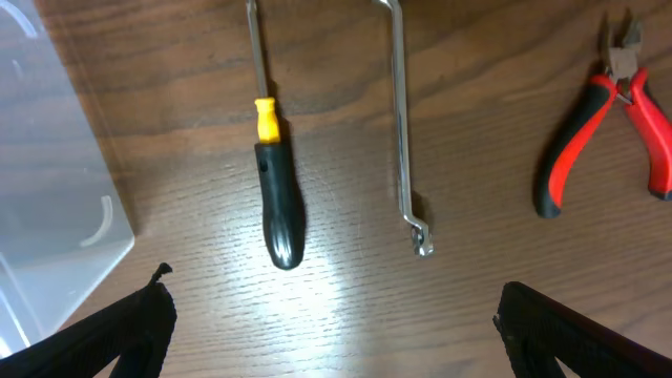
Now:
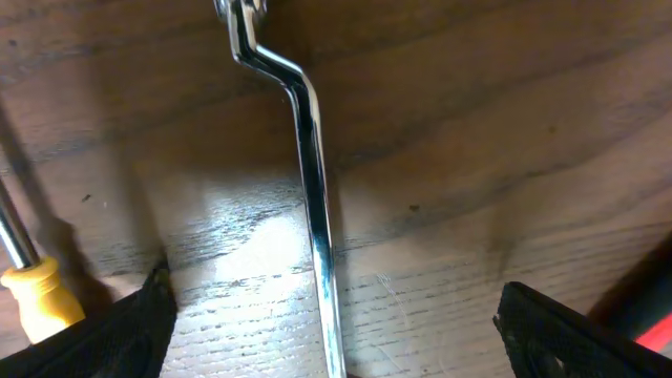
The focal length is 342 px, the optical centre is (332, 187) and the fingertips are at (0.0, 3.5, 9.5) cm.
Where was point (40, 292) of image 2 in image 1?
[269, 108]
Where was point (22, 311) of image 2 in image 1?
[259, 119]
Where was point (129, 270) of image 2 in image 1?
[300, 112]
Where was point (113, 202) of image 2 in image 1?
[299, 73]
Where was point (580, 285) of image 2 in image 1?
[534, 128]
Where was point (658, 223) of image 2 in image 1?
[570, 88]
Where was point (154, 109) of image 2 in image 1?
[325, 27]
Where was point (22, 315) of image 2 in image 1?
[259, 122]
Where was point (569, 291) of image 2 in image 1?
[529, 132]
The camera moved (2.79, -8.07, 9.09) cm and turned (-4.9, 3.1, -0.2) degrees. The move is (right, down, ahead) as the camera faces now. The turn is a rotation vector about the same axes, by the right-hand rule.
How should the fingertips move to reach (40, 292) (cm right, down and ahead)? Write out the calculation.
In image 1: (269, 108)
Lens distortion: small
Without the rotation = (269, 108) rotated by (4.9, -3.1, 0.2) degrees = (248, 75)
Disparity in y = 75 - 292 = -217 px
Pixels from centre = 75 - 187 = -112 px
Depth = (focal length * move down - pixels from centre * move ahead) / disparity = (342 * (-8.07) - (-112) * 9.09) / (-217) = (-2759.94 - (-1018.08)) / (-217) = -1741.86 / (-217) = 8.0 cm
Right of the camera: about -7.0 cm
Down from the camera: about 2.5 cm
Offset = (right, down, depth) - fingertips = (-7.0, 2.5, 8.0) - (0.0, 3.5, 9.5) = (-7.0, -1.0, -1.5) cm
If I closed now, would that point be between the fingertips? no
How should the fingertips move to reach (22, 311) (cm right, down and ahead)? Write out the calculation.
In image 1: (259, 119)
Lens distortion: small
Without the rotation = (259, 119) rotated by (4.9, -3.1, 0.2) degrees = (238, 87)
Disparity in y = 87 - 311 = -224 px
Pixels from centre = 87 - 187 = -100 px
Depth = (focal length * move down - pixels from centre * move ahead) / disparity = (342 * (-8.07) - (-100) * 9.09) / (-224) = (-2759.94 - (-909)) / (-224) = -1850.94 / (-224) = 8.3 cm
Right of the camera = (x - centre x) * depth / focal length = (22 - 332) * 8.3 / 342 = -7.5 cm
Down from the camera = (y - centre y) * depth / focal length = (311 - 187) * 8.3 / 342 = 3.0 cm
Offset = (right, down, depth) - fingertips = (-7.5, 3.0, 8.3) - (0.0, 3.5, 9.5) = (-7.5, -0.5, -1.2) cm
If I closed now, would that point be between the fingertips? no
